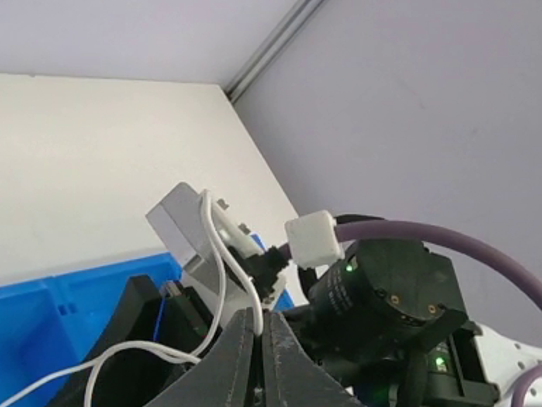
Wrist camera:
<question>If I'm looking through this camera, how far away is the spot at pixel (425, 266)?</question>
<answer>The spot at pixel (425, 266) sits about 28.2 cm away.</answer>
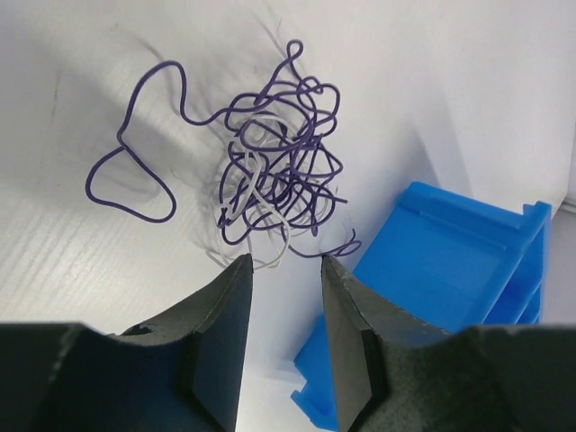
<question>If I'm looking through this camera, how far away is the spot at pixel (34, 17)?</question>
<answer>The spot at pixel (34, 17) sits about 12.1 cm away.</answer>
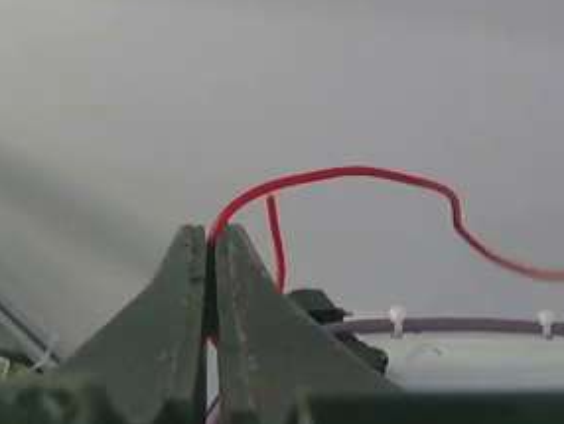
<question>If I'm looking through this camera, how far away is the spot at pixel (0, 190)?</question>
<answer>The spot at pixel (0, 190) sits about 69.5 cm away.</answer>
